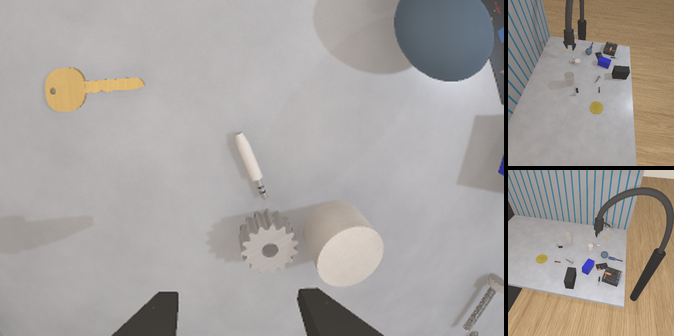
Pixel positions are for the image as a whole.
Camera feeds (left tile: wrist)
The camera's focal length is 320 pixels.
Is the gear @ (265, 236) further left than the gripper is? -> No.
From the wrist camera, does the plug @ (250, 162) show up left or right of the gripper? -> Right!
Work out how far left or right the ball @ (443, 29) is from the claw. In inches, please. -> It comes to 3.7 in to the right.
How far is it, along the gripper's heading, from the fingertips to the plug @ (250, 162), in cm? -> 8.8 cm in the pointing direction.
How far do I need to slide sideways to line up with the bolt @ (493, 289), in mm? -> My estimate is 268 mm to the right.
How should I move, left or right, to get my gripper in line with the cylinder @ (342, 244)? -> I'm going with right.
